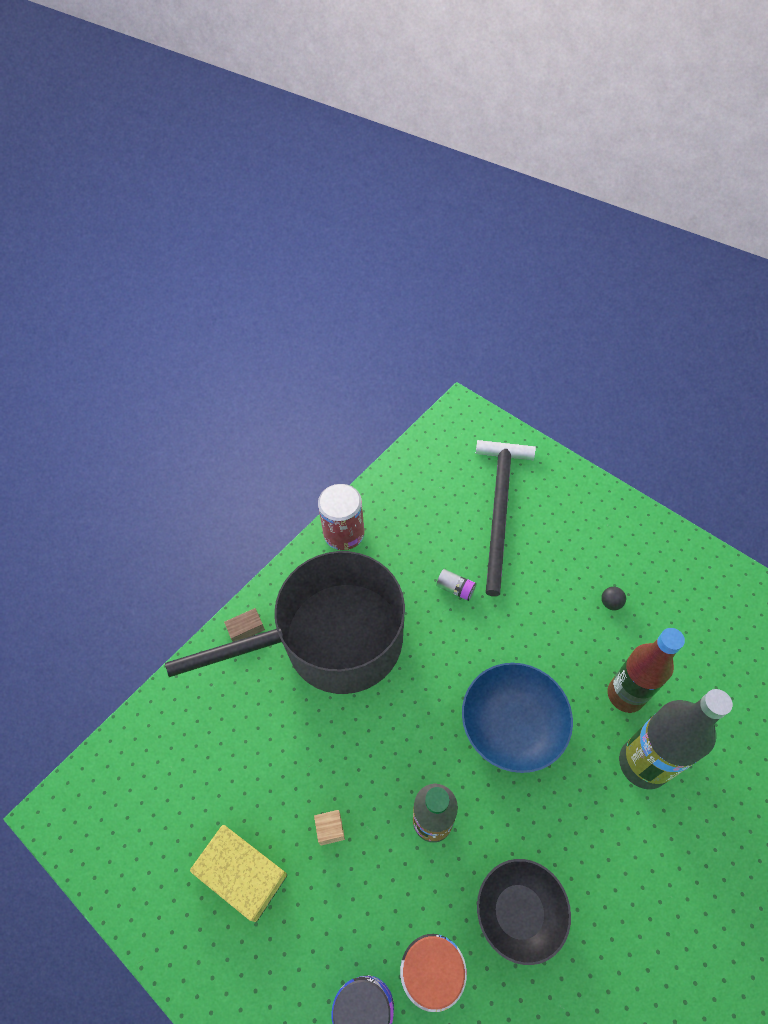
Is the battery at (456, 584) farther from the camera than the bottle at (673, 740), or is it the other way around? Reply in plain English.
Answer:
Between the battery at (456, 584) and the bottle at (673, 740), the one lying at greater depth is the battery.
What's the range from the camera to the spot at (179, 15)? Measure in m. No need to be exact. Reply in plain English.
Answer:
In camera coordinates, the spot at (179, 15) has a depth of 3.6 meters.
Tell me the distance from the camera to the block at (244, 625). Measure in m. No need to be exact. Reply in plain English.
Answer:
The block at (244, 625) sits 1.2 meters from the camera.
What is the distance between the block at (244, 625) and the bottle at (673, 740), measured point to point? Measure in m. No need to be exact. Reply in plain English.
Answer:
A straight line from the block at (244, 625) to the bottle at (673, 740) would be 0.7 meters long.
